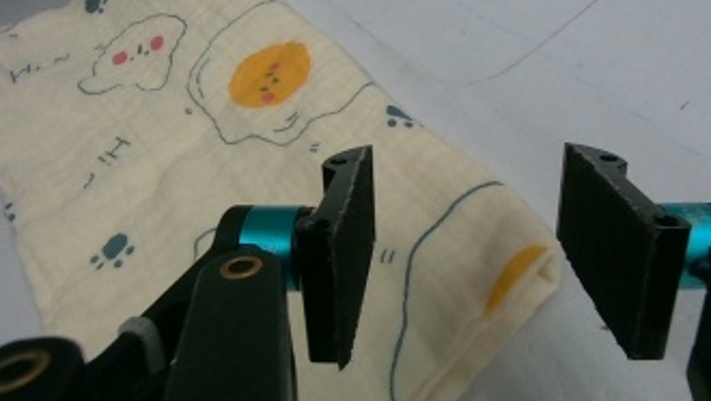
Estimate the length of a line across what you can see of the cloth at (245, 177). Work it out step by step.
Physical span ≈ 14.0 cm
Edge pixels: (97, 353), (348, 57)
Apparent span = √((348 − 97)² + (353 − 57)²) = 388 px
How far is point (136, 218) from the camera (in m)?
0.18
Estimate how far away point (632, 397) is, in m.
0.12
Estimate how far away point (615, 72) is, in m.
0.17
